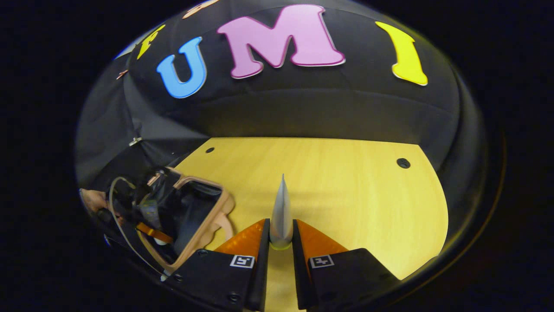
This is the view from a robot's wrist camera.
Q: Which is more close to camera, the spot at <303, 212> or the spot at <265, 225>?
A: spot at <265, 225>
Q: Which is more close to camera, the spot at <206, 245> or the spot at <303, 238>?
A: spot at <303, 238>
Q: Which is more close to camera, the spot at <275, 88> or the spot at <237, 127>?
A: spot at <275, 88>
Q: The spot at <276, 178> closer than 7 inches to the lens?
A: No.
Q: Determine the distance from the spot at <303, 212> to the spot at <265, 225>. Measure in inches. A rough figure will do. Leave out the unit.
A: 8
